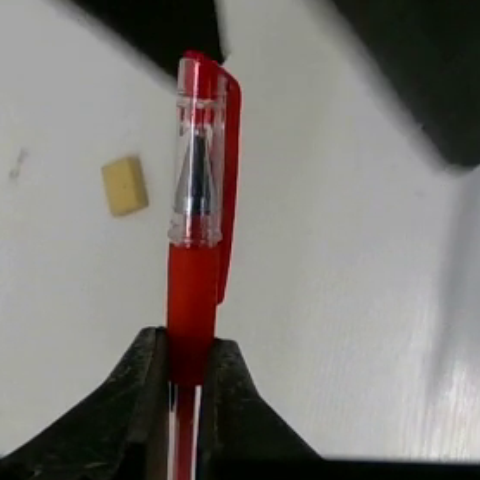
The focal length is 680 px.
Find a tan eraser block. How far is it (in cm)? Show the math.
Location: (123, 180)
Endpoints: (119, 160), (130, 212)
Apparent size = sqrt((130 - 119)^2 + (212 - 160)^2) = 53 px
True size ≈ 3.4 cm
Distance from the camera = focal length * true size / apparent size = 680 * 3.4 / 53 = 43.6 cm
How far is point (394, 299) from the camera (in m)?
0.356
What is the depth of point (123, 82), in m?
0.433
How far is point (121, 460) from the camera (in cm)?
7.9
